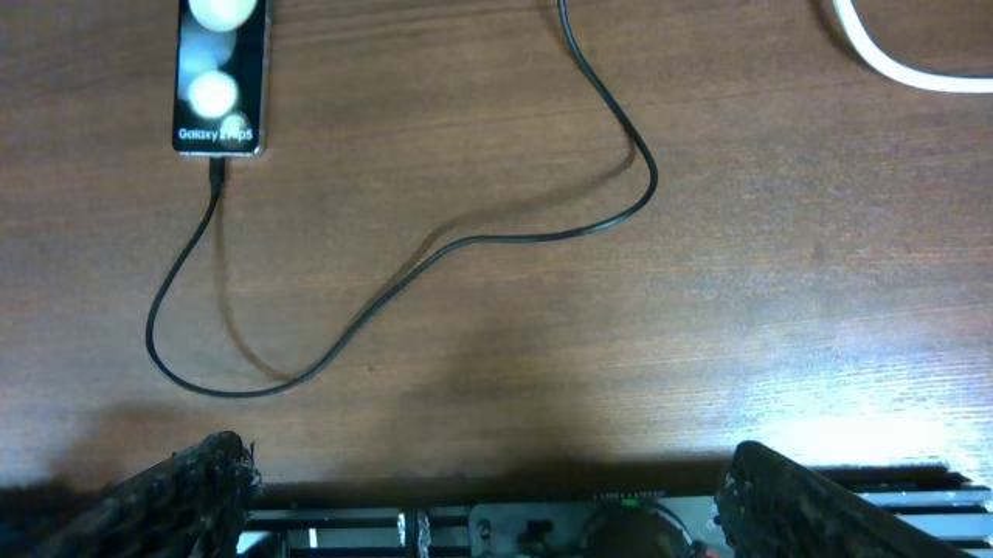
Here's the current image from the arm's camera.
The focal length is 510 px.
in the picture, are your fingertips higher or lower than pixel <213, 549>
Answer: higher
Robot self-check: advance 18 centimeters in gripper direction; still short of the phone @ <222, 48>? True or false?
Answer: true
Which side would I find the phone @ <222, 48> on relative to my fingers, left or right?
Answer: left
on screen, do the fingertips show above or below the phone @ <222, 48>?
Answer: below
